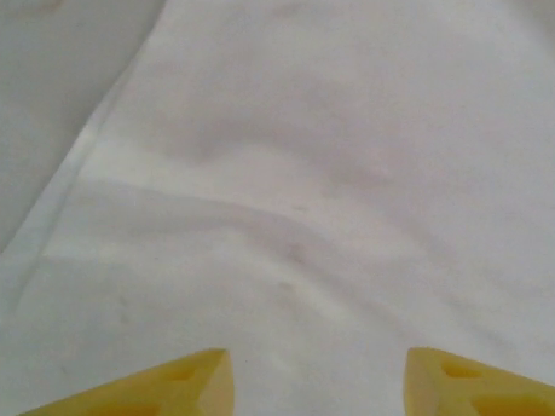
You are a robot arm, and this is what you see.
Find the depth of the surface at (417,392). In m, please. About 0.084 meters.
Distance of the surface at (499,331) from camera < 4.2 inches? Nope.
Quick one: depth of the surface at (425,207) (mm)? About 220 millimeters.
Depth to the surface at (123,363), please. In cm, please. About 16.7 centimeters.
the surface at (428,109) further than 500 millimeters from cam Nope.
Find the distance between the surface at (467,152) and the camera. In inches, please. About 9.2 inches.
